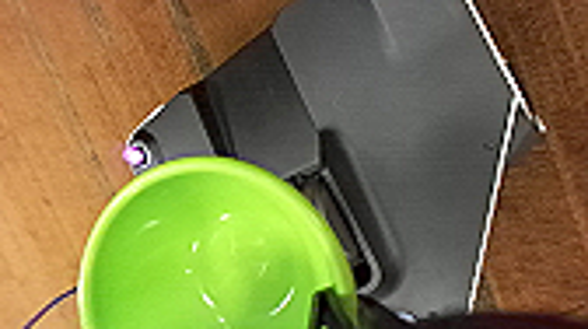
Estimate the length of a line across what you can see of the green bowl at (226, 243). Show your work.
Physical size: about 11.2 cm
Edges: (89, 243), (337, 243)
Apparent size = 337 - 89 = 248 px
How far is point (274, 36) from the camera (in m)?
0.454
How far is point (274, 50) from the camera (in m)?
0.503
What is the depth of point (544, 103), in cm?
56.1
